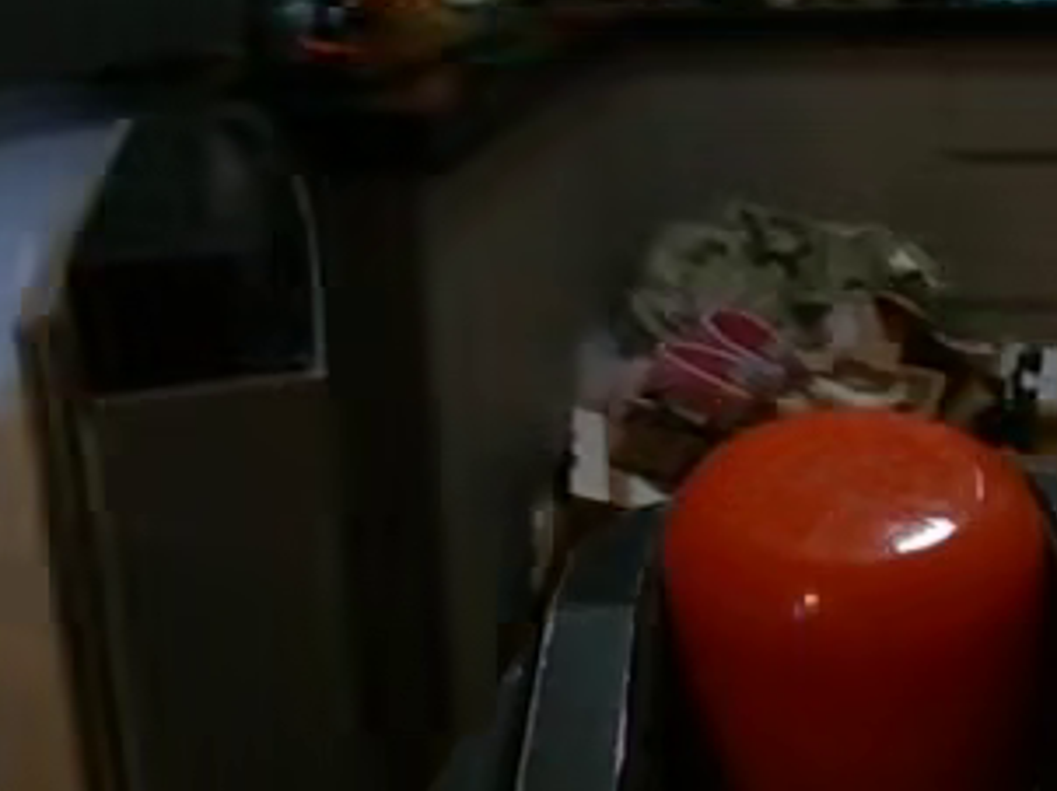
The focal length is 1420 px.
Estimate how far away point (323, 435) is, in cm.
37.7
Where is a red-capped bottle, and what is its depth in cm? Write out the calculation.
Location: (855, 554)
Edges: (701, 742), (1034, 742)
Span in pixels = 1034 − 701 = 333 px
Actual span ≈ 2.1 cm
Distance = focal length × actual span ÷ span in pixels = 1420 × 2.1 ÷ 333 = 9.0 cm
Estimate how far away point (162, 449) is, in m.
0.35
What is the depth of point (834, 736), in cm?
8.3
